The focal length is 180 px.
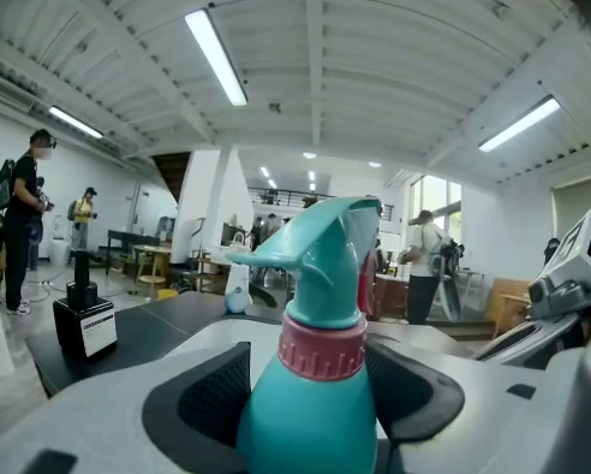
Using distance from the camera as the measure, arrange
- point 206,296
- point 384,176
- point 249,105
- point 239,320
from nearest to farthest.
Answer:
point 239,320 < point 206,296 < point 249,105 < point 384,176

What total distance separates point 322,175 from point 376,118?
2136mm

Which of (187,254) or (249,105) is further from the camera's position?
(187,254)

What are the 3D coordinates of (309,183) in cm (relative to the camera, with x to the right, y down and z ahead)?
(33.4, -131.2, 437.6)

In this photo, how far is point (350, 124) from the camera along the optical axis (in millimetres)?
2409

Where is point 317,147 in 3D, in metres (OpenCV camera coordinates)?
(0.354, -1.459, 2.809)

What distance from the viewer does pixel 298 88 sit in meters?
1.92

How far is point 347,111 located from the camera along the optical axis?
7.070ft

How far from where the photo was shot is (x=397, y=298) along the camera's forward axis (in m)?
2.27

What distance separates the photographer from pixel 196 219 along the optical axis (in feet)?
11.04

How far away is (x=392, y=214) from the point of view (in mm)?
4308

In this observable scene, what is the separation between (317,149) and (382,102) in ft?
3.97

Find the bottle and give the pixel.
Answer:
[310,439]

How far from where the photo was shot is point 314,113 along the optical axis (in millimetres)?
2136

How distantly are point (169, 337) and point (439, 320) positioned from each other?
3715mm

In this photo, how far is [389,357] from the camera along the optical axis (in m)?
0.06

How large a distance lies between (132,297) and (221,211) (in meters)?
1.89

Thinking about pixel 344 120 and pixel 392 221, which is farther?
pixel 392 221
